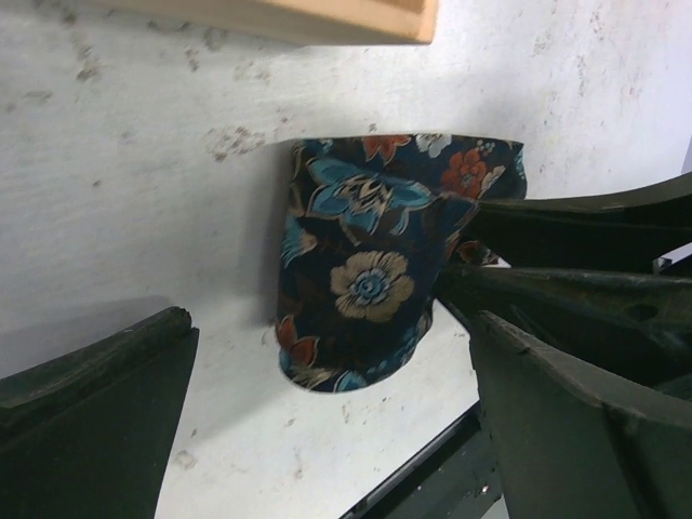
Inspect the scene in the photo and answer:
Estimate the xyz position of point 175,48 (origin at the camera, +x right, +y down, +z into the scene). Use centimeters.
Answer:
(-4.9, -6.1, 13.4)

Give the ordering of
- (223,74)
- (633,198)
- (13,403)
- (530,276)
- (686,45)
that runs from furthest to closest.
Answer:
(686,45) → (633,198) → (530,276) → (223,74) → (13,403)

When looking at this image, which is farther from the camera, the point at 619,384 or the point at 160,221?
the point at 160,221

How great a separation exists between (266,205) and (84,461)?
0.105 metres

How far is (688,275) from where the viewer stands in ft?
0.620

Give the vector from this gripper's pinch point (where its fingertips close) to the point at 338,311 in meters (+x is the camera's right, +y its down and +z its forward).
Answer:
(0.003, -0.002, 0.003)

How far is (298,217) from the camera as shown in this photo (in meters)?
0.144

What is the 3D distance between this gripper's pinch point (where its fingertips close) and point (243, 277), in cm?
4.4

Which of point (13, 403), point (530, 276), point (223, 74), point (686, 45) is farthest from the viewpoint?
point (686, 45)

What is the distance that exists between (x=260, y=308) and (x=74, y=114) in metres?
0.093

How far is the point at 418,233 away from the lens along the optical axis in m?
0.149

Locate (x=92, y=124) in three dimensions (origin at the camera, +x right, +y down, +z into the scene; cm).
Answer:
(-6.8, -3.6, 12.5)

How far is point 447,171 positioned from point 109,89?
0.151 metres

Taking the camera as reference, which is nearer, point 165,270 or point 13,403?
point 13,403

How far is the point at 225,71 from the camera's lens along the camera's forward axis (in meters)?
0.146

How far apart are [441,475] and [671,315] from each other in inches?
10.29

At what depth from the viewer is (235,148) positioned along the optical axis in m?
0.157

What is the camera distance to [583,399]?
78 millimetres

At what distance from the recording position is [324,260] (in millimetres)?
146

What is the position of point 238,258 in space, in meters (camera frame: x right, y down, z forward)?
(-0.039, 0.000, 0.171)

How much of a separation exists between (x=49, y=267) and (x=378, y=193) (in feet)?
0.314

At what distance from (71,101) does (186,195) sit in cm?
4.1

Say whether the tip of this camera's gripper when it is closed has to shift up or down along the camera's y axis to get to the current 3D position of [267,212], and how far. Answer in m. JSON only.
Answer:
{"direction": "up", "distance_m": 0.036}

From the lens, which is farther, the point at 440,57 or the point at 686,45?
the point at 686,45

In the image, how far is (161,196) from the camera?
0.145 m

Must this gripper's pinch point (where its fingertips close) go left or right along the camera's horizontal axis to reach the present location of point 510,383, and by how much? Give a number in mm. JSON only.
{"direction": "right", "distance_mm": 45}

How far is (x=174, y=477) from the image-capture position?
18.1 centimetres
